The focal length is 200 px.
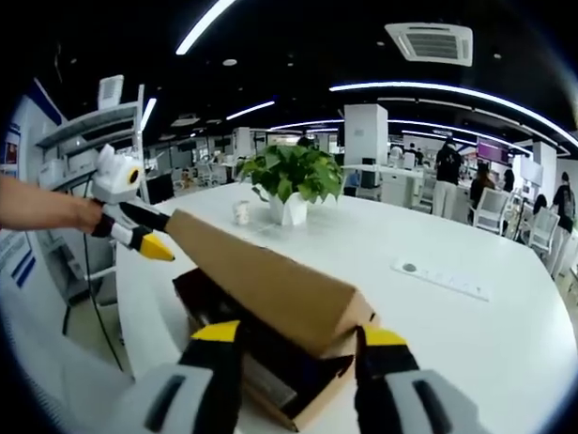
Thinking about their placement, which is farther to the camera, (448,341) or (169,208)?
(169,208)

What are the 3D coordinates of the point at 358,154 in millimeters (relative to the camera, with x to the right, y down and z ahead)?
(1892, -1743, 4993)

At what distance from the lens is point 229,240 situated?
0.159 m

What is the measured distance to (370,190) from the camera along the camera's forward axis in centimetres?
404.0

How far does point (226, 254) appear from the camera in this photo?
0.151 m

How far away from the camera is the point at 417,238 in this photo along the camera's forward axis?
59.0 cm

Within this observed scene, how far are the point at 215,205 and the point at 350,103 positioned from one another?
5.337 meters

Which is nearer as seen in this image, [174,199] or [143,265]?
[143,265]

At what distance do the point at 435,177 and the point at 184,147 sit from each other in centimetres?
668.7

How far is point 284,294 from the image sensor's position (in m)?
0.106

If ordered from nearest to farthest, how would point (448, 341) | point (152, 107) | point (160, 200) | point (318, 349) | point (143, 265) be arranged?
1. point (318, 349)
2. point (448, 341)
3. point (143, 265)
4. point (160, 200)
5. point (152, 107)

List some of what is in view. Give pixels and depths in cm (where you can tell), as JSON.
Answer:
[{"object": "cardboard lid", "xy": [268, 283], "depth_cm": 11.5}, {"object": "box", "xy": [268, 386]}]

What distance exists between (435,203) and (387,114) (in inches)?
156.66

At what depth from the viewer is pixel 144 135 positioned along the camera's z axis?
4.688 metres

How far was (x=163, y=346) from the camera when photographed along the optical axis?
0.775 ft

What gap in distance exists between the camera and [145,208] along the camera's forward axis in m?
0.270

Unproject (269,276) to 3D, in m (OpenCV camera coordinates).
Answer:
(-0.012, 0.037, 0.117)

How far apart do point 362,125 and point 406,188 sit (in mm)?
2920
